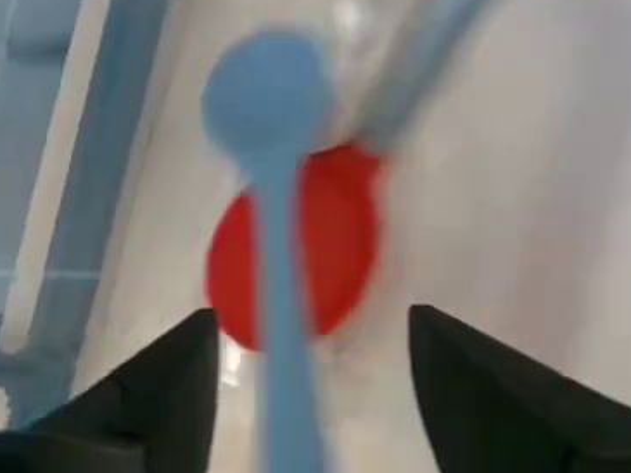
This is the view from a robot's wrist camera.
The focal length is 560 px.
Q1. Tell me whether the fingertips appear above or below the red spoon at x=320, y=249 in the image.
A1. below

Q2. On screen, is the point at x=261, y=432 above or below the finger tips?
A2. below

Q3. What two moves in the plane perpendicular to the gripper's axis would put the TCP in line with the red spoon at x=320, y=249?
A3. right: 1.0 cm, down: 3.0 cm

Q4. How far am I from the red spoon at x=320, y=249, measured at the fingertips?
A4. roughly 12.8 cm

